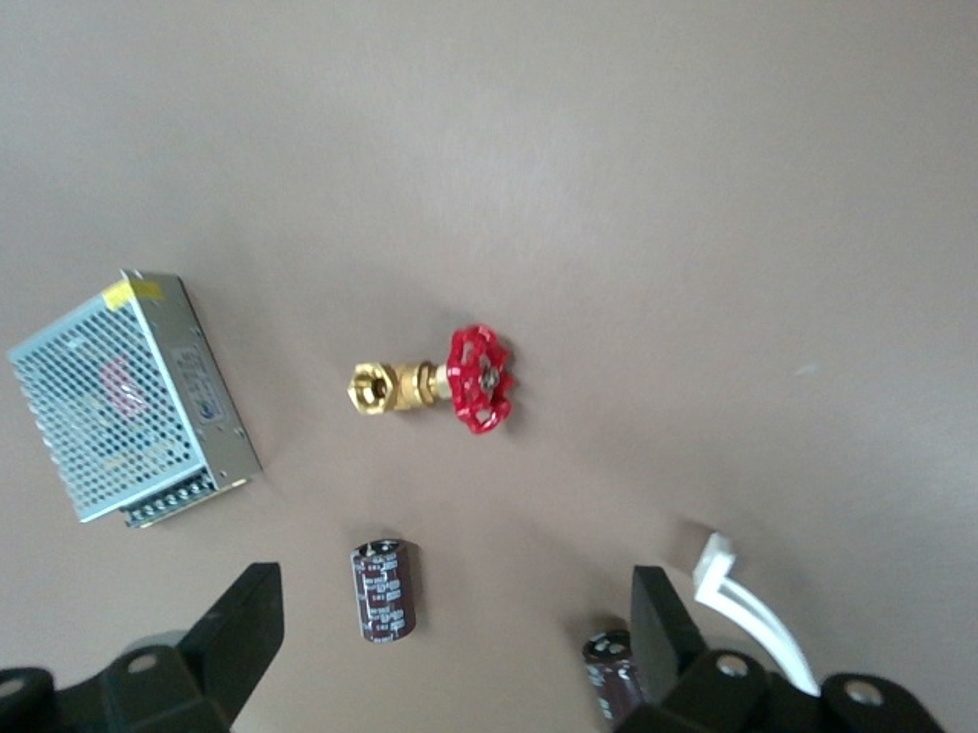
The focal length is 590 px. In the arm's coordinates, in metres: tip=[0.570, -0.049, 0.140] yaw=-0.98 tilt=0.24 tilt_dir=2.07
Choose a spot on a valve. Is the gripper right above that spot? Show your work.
Valve: pixel (443, 391)
Spot straight below the gripper: (542, 474)
Error right in the image ≈ -0.042 m
Error up in the image ≈ 0.045 m
Image right, in the arm's axes = (cos(yaw), sin(yaw)) = (cos(-0.98), sin(-0.98)) = (0.557, -0.830)
Image up, in the arm's axes = (-sin(yaw), cos(yaw)) = (0.830, 0.557)
Move = error right · image right + error up · image up = -0.042 · (0.557, -0.830) + 0.045 · (0.830, 0.557) = (0.014, 0.060) m
Target = tip + move = (0.570, -0.049) + (0.014, 0.060) = (0.584, 0.011) m
Distance to move = √(0.014² + 0.060²) = 0.062 m
Lined up (within 0.02 m)? 0.062 ≥ 0.02, so no
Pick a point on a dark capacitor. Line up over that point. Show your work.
Dark capacitor: pixel (382, 588)
Spot straight below the gripper: (542, 474)
Error right in the image ≈ -0.081 m
Error up in the image ≈ -0.060 m
Image right, in the arm's axes = (cos(yaw), sin(yaw)) = (cos(-0.98), sin(-0.98)) = (0.557, -0.830)
Image up, in the arm's axes = (-sin(yaw), cos(yaw)) = (0.830, 0.557)
Move = error right · image right + error up · image up = -0.081 · (0.557, -0.830) + (-0.060) · (0.830, 0.557) = (-0.095, 0.034) m
Target = tip + move = (0.570, -0.049) + (-0.095, 0.034) = (0.475, -0.015) m
Distance to move = √((-0.095)² + 0.034²) = 0.101 m
Lined up before moving (within 0.02 m)? 0.101 ≥ 0.02, so no
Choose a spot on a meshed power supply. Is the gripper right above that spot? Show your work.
Meshed power supply: pixel (129, 399)
Spot straight below the gripper: (542, 474)
Error right in the image ≈ -0.223 m
Error up in the image ≈ 0.040 m
Image right, in the arm's axes = (cos(yaw), sin(yaw)) = (cos(-0.98), sin(-0.98)) = (0.557, -0.830)
Image up, in the arm's axes = (-sin(yaw), cos(yaw)) = (0.830, 0.557)
Move = error right · image right + error up · image up = -0.223 · (0.557, -0.830) + 0.040 · (0.830, 0.557) = (-0.091, 0.207) m
Target = tip + move = (0.570, -0.049) + (-0.091, 0.207) = (0.479, 0.158) m
Distance to move = √((-0.091)² + 0.207²) = 0.226 m
Lined up (within 0.02 m)? 0.226 ≥ 0.02, so no
